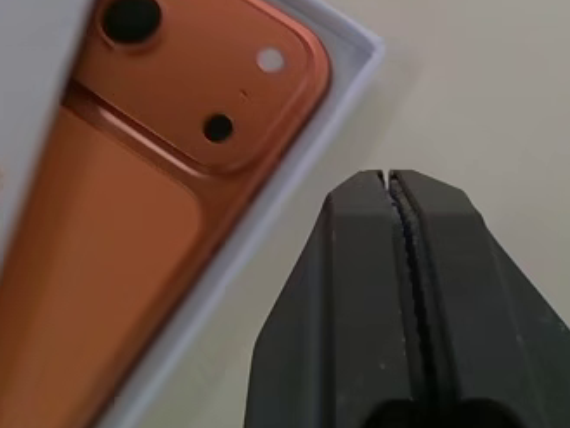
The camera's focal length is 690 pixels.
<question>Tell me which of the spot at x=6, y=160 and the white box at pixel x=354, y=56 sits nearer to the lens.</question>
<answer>the spot at x=6, y=160</answer>
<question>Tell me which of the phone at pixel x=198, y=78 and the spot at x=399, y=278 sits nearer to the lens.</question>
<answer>the spot at x=399, y=278</answer>
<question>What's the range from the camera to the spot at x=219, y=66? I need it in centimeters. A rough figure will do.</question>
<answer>16 cm</answer>
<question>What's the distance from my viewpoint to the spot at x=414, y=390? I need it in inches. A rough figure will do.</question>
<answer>2 in</answer>
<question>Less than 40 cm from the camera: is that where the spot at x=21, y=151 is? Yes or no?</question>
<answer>yes</answer>
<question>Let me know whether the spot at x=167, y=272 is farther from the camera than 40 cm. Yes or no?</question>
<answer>no</answer>
